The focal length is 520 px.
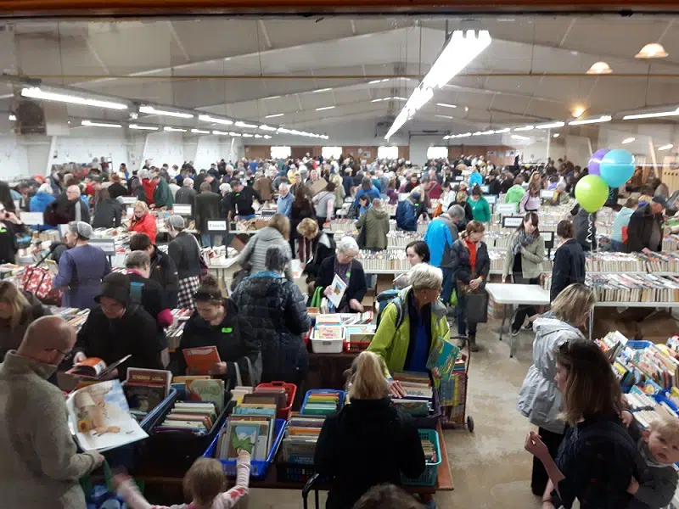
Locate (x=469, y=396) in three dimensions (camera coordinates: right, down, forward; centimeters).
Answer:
(137, 150, 552)

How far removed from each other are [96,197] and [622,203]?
654cm

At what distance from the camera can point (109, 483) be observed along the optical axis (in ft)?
8.42

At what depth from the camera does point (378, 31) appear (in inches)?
109

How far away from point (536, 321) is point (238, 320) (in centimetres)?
210

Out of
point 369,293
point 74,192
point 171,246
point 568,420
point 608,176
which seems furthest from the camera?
point 369,293

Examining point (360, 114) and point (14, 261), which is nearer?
point (14, 261)

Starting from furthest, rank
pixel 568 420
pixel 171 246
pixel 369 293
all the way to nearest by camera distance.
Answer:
pixel 369 293 → pixel 171 246 → pixel 568 420

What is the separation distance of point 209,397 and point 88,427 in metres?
0.84

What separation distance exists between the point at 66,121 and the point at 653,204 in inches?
265

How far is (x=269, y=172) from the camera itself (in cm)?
1125

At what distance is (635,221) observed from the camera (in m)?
7.54

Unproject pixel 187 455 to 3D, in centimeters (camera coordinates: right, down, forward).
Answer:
(-82, 109, 283)

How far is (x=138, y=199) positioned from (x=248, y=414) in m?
2.40

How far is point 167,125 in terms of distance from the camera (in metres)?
4.67

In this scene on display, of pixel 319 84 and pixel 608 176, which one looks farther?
pixel 319 84

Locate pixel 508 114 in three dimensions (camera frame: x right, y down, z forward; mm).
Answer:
(2811, -2318, 8680)

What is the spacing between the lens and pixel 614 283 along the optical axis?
245 inches

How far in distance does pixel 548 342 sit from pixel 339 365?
180cm

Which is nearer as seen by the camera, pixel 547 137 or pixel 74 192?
pixel 74 192

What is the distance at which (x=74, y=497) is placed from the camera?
7.70 feet

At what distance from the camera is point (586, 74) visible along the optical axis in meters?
6.48

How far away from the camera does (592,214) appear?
282 inches
